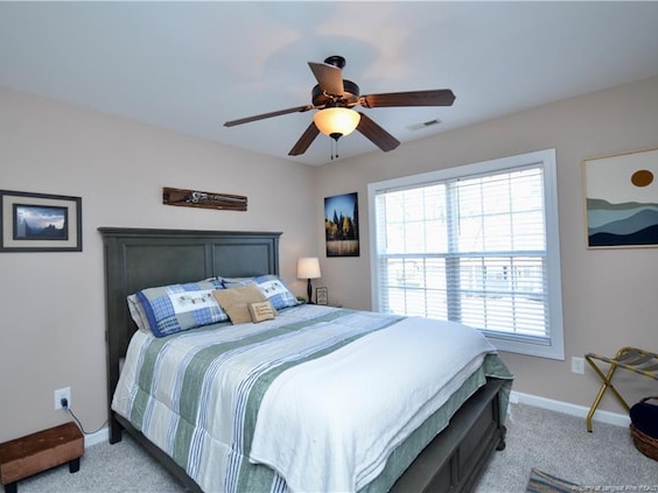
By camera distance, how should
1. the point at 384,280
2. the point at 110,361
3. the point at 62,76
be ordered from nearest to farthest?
the point at 62,76 → the point at 110,361 → the point at 384,280

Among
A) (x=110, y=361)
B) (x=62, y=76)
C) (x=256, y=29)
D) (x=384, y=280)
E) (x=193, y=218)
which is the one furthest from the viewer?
(x=384, y=280)

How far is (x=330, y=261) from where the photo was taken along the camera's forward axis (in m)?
4.41

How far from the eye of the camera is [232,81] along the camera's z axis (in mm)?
2249

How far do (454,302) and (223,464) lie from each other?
2.57m

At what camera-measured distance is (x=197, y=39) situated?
181cm

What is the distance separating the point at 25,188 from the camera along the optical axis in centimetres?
227

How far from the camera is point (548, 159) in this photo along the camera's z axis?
2.83 meters

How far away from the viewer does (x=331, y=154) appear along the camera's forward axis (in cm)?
400

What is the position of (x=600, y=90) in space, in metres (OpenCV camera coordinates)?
(2.07, -1.19, 2.59)

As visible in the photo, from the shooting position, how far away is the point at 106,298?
259 cm

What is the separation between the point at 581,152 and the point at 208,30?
9.28 ft

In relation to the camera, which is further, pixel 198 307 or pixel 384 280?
pixel 384 280

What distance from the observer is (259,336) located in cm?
222

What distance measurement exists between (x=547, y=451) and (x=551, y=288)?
1.23 metres

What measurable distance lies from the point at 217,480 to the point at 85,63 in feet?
7.98

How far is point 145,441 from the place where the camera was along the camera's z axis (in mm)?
2167

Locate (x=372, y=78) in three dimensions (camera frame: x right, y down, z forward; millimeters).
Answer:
(293, -1130, 2262)

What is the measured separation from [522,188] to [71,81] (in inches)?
139

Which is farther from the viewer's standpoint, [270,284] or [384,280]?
[384,280]

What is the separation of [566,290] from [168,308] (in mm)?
3144

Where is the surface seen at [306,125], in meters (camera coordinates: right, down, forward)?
(-0.21, -1.10, 3.05)

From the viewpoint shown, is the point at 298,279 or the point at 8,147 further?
the point at 298,279
